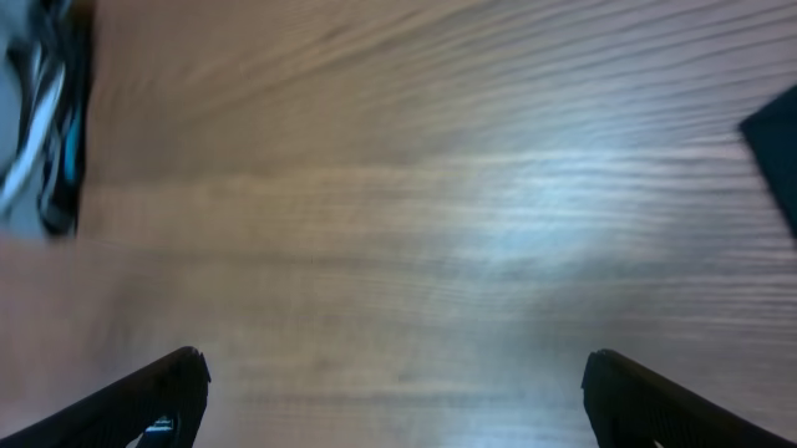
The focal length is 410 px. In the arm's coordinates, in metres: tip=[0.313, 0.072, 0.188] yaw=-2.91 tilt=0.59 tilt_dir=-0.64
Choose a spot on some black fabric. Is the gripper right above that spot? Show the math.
Black fabric: pixel (770, 126)
Where the gripper would land: (511, 278)
Gap right in the image ≈ 0.139 m
Gap up in the image ≈ 0.092 m
Image right, in the arm's axes = (cos(yaw), sin(yaw)) = (cos(-2.91), sin(-2.91)) = (-0.973, -0.230)
Image up, in the arm's axes = (-sin(yaw), cos(yaw)) = (0.230, -0.973)
Move = gap right · image right + gap up · image up = 0.139 · (-0.973, -0.230) + 0.092 · (0.230, -0.973) = (-0.114, -0.121) m
Target = tip + move = (0.313, 0.072) + (-0.114, -0.121) = (0.199, -0.049) m
Length of the move = √((-0.114)² + (-0.121)²) = 0.166 m
Lined up (within 0.02 m)? 0.166 ≥ 0.02, so no
